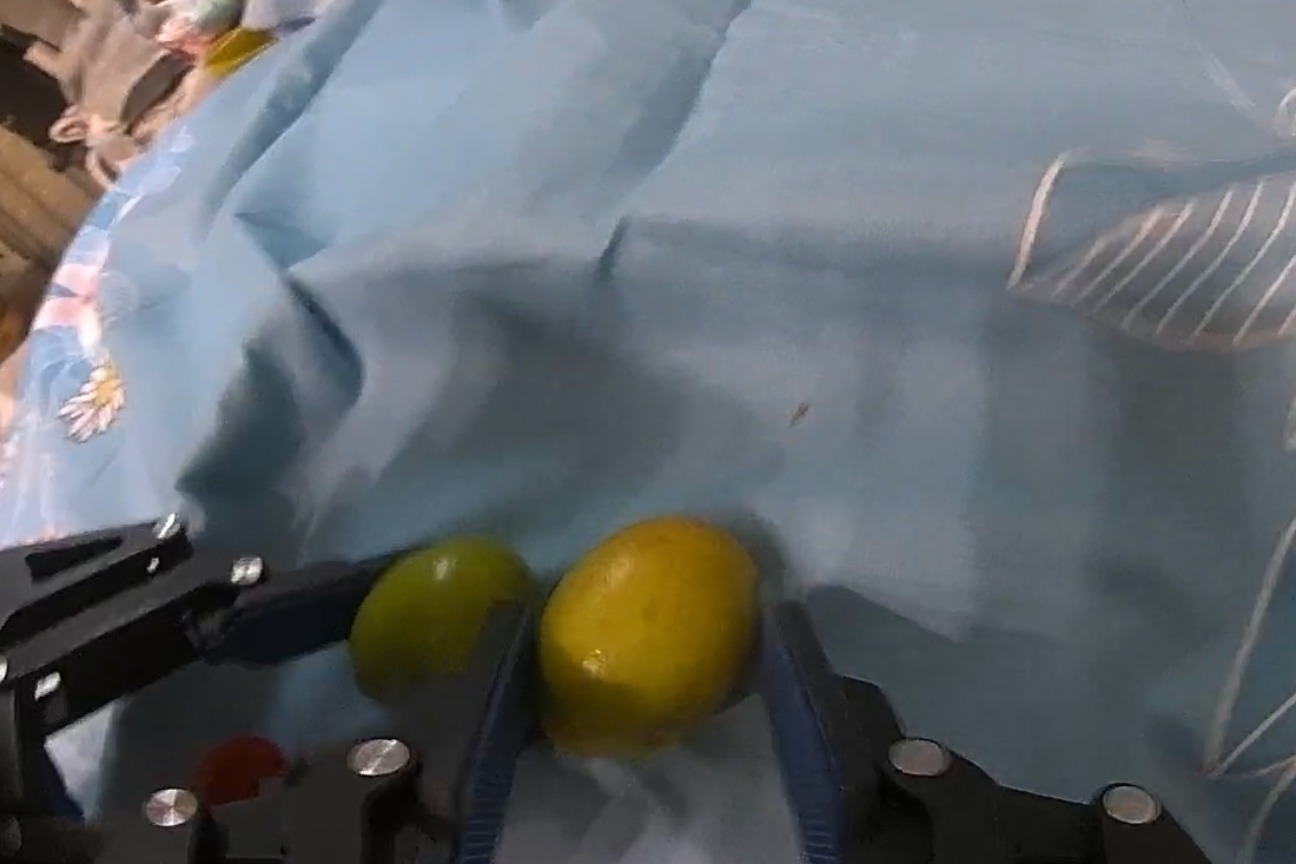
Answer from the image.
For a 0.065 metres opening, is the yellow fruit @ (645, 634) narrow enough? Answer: Yes.
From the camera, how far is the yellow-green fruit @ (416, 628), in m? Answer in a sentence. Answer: The depth of the yellow-green fruit @ (416, 628) is 0.128 metres.
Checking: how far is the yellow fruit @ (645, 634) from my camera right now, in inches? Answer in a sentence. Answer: Relative to the camera, the yellow fruit @ (645, 634) sits at a depth of 4.2 inches.
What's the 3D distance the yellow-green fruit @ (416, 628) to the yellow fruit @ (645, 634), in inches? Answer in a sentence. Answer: The distance separating the yellow-green fruit @ (416, 628) and the yellow fruit @ (645, 634) is roughly 1.9 inches.
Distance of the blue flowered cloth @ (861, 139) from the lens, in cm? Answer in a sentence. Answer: The blue flowered cloth @ (861, 139) sits 14.8 centimetres from the camera.
